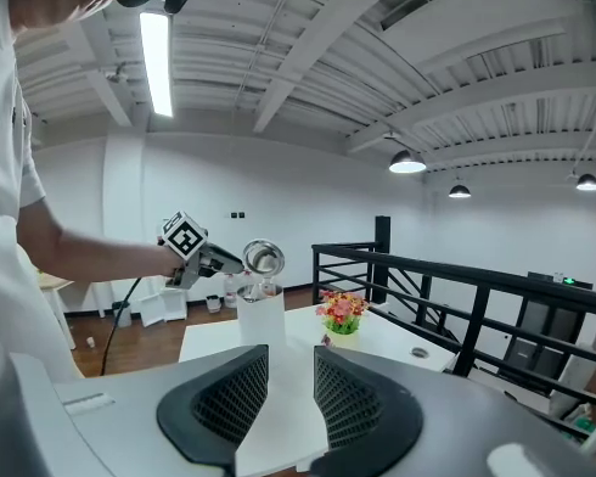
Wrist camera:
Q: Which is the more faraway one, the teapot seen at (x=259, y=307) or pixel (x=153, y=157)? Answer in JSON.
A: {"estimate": "pixel (x=153, y=157)"}
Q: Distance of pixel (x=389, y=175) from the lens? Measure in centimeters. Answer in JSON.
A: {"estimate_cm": 451.2}
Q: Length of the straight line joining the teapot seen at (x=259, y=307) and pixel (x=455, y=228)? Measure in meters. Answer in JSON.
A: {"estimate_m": 6.609}
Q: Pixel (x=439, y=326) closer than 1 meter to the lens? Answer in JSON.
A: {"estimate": false}
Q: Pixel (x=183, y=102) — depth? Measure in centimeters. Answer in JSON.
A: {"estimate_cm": 213.8}
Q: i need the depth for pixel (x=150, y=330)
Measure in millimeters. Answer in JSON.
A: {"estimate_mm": 1765}
